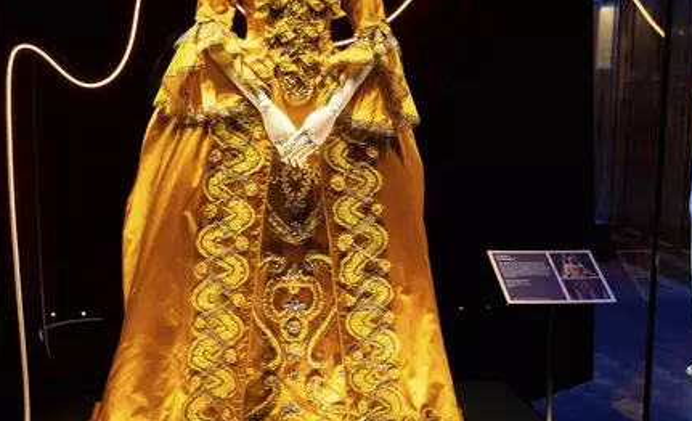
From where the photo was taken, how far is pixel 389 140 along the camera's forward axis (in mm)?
3033

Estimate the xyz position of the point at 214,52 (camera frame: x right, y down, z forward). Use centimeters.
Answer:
(-33, -39, 284)

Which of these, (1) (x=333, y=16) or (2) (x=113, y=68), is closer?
(1) (x=333, y=16)

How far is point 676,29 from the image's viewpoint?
503cm

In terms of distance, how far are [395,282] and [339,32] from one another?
993mm

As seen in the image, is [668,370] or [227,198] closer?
[227,198]

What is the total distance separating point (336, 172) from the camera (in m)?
2.98

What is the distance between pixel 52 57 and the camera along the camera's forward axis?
344cm

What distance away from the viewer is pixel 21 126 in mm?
3426

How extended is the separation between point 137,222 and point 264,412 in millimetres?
586

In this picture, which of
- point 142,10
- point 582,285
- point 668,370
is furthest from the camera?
point 668,370

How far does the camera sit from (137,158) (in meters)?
3.58

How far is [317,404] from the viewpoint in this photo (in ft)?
9.79

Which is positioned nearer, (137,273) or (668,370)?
(137,273)

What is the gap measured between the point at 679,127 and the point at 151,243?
2.95 metres

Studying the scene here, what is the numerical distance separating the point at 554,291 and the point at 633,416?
109cm

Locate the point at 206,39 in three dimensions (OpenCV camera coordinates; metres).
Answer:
(-0.34, -0.42, 2.84)

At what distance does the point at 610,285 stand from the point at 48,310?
1.71 metres

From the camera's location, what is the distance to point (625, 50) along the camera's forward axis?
3.65 meters

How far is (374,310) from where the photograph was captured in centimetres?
298

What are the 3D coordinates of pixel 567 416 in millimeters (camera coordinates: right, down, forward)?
(715, 666, 3659)

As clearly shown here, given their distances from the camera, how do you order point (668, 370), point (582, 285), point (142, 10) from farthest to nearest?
1. point (668, 370)
2. point (142, 10)
3. point (582, 285)

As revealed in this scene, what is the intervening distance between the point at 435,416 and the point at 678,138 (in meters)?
2.59
